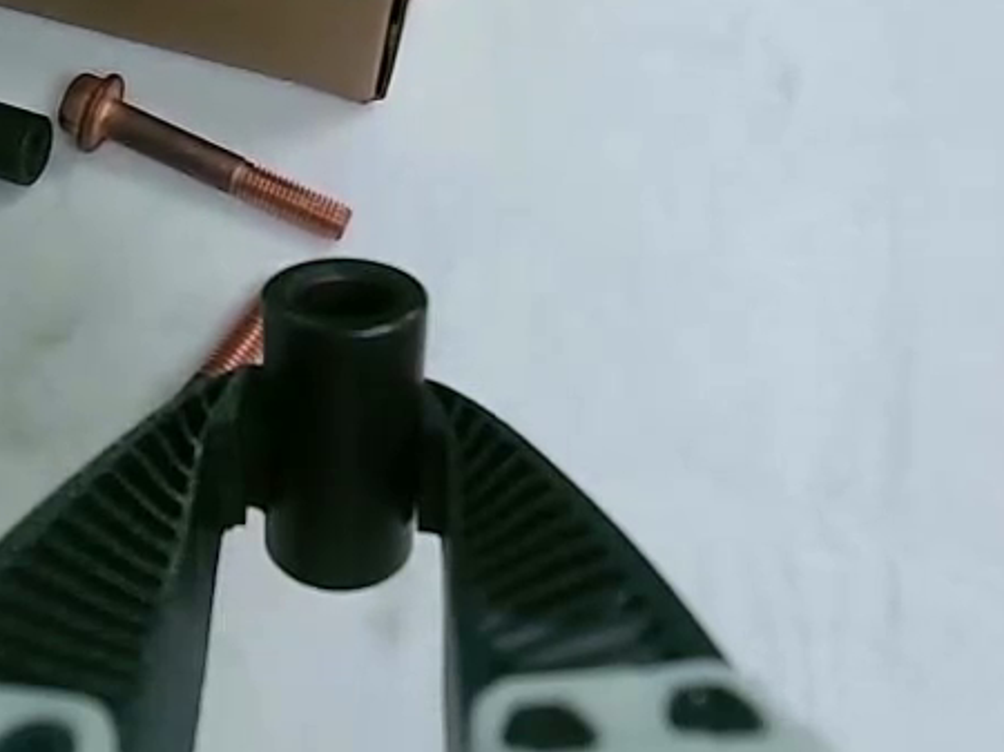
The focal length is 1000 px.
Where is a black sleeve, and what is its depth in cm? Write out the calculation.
Position in the image: (346, 389)
Edge pixels: (345, 259), (345, 590)
Size in pixels = 590 - 259 = 331 px
True size: about 4.4 cm
Depth = focal length * true size / size in pixels = 1000 * 4.4 / 331 = 13.3 cm
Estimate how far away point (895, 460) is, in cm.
24.2
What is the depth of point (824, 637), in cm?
22.5
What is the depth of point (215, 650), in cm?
21.4
